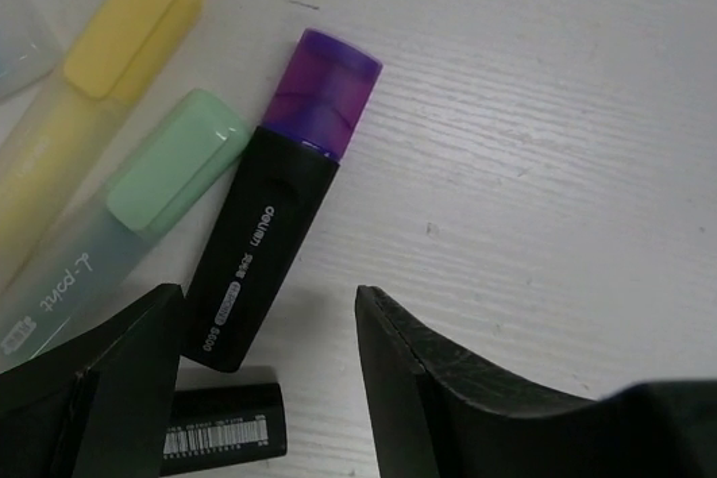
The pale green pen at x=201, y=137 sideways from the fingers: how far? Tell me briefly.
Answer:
Estimate: 1.9cm to the left.
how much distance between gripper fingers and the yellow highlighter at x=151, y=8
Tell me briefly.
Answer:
roughly 8.7cm
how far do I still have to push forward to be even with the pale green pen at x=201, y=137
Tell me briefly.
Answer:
Approx. 3.8cm.
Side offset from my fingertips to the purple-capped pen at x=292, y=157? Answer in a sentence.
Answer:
That's 0.7cm to the right.
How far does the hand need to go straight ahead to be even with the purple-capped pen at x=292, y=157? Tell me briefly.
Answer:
About 3.4cm.
